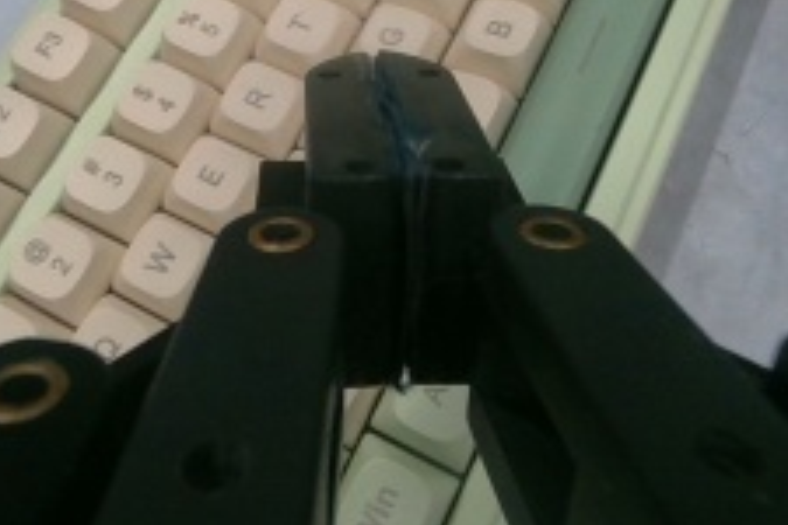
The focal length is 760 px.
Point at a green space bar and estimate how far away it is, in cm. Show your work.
Pixel: (562, 127)
Opposite edges: (573, 3), (650, 37)
Apparent span = sqrt((650 - 573)^2 + (37 - 3)^2) = 84 px
True span: about 1.6 cm
Depth = focal length * true span / apparent span = 760 * 1.6 / 84 = 14.5 cm
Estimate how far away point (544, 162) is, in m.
0.141
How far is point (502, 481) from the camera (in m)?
0.078
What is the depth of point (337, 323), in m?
0.067
